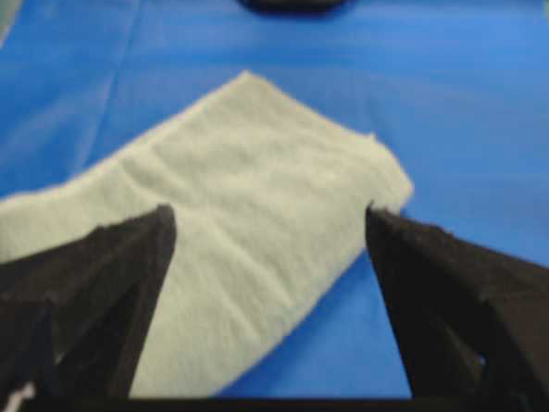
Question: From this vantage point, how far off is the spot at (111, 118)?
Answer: 21.8 inches

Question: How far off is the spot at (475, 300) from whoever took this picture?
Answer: 3.6 inches

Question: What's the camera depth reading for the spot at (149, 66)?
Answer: 23.7 inches

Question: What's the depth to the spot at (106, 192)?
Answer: 16.0 inches

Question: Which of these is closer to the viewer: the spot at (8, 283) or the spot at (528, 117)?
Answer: The spot at (8, 283)

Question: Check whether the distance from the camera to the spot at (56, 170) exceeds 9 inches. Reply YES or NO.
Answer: YES

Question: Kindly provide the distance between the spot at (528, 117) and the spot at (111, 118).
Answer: 15.5 inches

